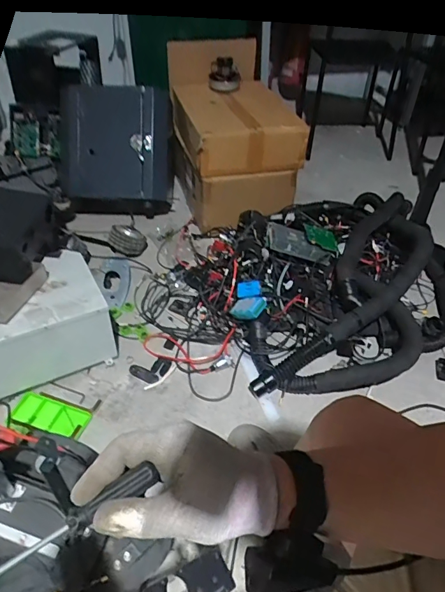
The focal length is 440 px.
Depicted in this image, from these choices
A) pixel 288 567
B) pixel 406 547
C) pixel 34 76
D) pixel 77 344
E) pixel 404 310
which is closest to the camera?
pixel 288 567

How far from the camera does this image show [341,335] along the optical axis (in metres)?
1.110

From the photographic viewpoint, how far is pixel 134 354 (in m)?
1.191

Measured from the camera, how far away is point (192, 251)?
4.925 ft

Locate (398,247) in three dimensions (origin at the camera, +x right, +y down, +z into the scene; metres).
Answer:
(0.585, -0.162, 1.448)

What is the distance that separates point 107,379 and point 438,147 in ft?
5.968

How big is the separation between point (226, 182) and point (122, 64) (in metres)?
1.023

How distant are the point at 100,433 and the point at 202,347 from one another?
1.167ft

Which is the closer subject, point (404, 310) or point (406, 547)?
point (406, 547)

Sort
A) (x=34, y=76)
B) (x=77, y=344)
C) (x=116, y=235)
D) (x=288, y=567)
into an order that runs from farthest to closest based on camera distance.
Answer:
(x=34, y=76) > (x=116, y=235) > (x=77, y=344) > (x=288, y=567)

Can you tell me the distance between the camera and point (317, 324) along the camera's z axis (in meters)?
1.211

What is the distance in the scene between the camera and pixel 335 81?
1945 millimetres

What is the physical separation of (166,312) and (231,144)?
22.62 inches

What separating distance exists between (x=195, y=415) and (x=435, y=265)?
0.942m

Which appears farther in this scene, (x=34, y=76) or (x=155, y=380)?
(x=34, y=76)

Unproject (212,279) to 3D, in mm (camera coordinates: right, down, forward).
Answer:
(-30, -50, 1341)

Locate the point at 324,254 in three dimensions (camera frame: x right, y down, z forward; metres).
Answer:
(0.307, -0.124, 1.320)

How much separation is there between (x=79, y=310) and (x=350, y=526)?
32.37 inches

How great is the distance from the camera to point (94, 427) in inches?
41.02

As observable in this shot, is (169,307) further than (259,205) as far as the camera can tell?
No

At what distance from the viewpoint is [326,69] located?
1.799 metres

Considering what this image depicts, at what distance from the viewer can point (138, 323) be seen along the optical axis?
1.272m

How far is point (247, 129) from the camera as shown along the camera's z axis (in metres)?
1.394
